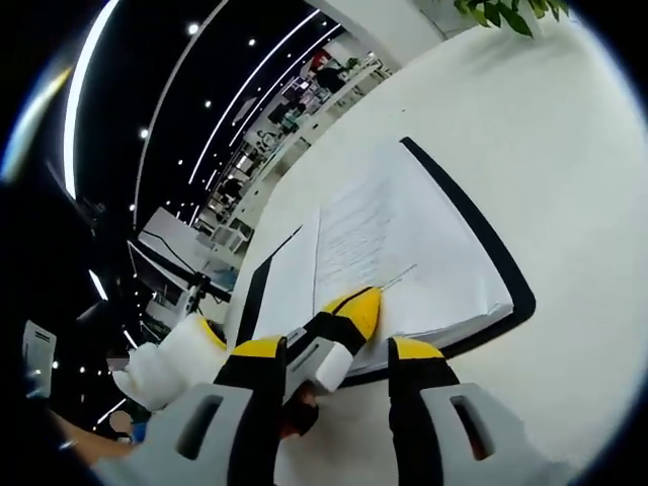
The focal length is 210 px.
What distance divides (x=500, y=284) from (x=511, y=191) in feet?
0.289

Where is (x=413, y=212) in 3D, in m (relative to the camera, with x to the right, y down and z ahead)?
(0.079, -0.036, 0.196)

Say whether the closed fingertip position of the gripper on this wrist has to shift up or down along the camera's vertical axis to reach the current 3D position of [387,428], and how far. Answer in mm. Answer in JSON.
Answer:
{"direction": "down", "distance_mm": 69}

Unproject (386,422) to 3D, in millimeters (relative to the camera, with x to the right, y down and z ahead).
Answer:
(39, 128, 115)

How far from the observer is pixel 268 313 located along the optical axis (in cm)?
34.6

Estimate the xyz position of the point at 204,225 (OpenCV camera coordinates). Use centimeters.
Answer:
(-354.5, -64.5, 512.1)

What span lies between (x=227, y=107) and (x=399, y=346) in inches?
224.21

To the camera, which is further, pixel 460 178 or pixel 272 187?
pixel 272 187

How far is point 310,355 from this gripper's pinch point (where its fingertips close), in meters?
0.020

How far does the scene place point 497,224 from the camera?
13.0 cm

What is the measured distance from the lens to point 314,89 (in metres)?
3.805

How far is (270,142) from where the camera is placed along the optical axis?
5399 millimetres

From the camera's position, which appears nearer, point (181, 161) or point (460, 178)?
point (460, 178)

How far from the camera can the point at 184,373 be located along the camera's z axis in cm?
8.0

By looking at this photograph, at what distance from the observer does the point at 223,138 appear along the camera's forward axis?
16.553 feet

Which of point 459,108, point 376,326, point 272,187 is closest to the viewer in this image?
point 376,326

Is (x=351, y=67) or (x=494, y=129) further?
(x=351, y=67)

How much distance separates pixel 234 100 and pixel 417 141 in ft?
17.855

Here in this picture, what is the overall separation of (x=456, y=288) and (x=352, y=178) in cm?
27.5

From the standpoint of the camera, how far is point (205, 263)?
399.5cm

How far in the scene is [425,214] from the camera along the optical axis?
182mm

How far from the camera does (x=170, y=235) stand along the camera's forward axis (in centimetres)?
377.3

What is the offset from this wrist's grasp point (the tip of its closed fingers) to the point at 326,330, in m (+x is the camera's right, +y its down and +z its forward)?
(-0.008, -0.002, 0.022)

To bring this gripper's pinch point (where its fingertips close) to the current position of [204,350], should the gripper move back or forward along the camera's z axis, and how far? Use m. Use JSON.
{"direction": "back", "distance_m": 0.032}

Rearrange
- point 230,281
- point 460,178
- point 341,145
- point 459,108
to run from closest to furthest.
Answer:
point 460,178
point 459,108
point 341,145
point 230,281

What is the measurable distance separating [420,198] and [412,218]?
0.96 inches

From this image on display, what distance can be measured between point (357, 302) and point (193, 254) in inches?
192.71
